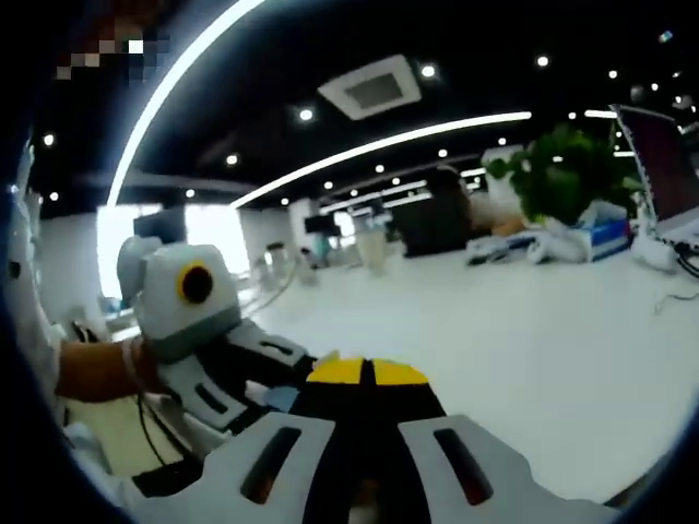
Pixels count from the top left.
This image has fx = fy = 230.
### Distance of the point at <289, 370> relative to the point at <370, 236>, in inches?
Approximately 22 in.

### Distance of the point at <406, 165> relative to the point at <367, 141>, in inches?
Approximately 69 in.

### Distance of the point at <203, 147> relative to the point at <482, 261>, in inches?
Approximately 163 in.

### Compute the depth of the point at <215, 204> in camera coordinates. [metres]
It's about 4.62 m away.

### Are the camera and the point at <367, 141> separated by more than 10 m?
Nope

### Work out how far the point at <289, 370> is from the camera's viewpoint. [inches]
The depth is 5 in.

